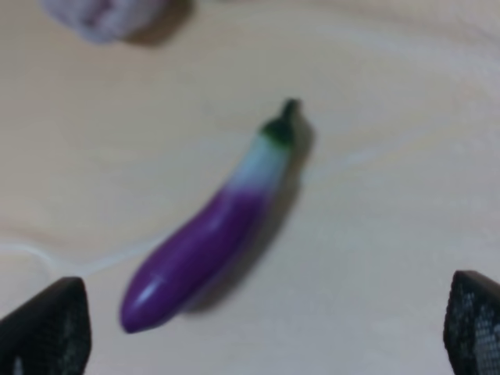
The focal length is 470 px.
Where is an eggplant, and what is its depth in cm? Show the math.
Position in the image: (200, 250)
Edge pixels: (127, 331), (295, 140)
Apparent size = √((295 − 127)² + (331 − 140)²) = 254 px
Actual size ≈ 18.2 cm
Depth = focal length × actual size ÷ apparent size = 470 × 18.2 ÷ 254 = 33.7 cm
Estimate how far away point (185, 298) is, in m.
0.328
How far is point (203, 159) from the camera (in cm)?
39.3
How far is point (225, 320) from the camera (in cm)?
38.1
